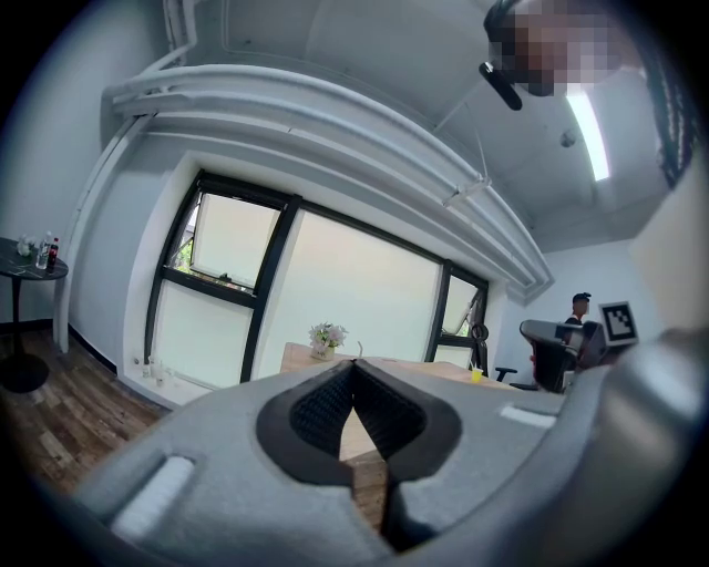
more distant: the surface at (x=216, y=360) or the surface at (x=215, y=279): The surface at (x=215, y=279)
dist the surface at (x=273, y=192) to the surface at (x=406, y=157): 102.4 centimeters
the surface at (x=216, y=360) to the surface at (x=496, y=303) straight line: 309.0 centimeters
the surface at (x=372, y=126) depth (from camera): 77.0 centimeters
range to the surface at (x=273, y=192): 118.2 centimeters
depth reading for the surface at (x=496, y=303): 182.4 centimeters
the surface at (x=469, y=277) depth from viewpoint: 188.0 centimeters
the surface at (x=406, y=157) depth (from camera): 88.8 centimeters
